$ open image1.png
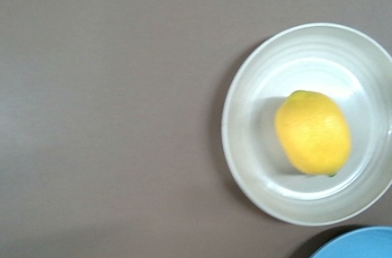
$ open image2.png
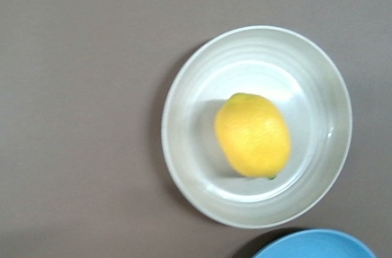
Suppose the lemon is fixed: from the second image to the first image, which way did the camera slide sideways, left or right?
left
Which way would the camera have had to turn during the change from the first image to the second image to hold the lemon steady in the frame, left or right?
left
